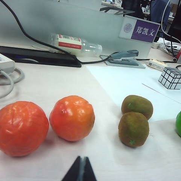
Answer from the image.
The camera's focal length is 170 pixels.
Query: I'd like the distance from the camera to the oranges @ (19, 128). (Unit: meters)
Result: 0.227 meters
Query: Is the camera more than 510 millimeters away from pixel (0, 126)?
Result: no
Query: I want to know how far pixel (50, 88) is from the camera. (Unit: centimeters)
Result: 43.6 centimeters
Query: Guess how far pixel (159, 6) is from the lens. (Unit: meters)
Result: 3.240 meters
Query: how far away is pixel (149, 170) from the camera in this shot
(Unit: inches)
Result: 11.2 inches
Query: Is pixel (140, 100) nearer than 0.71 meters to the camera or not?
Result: yes
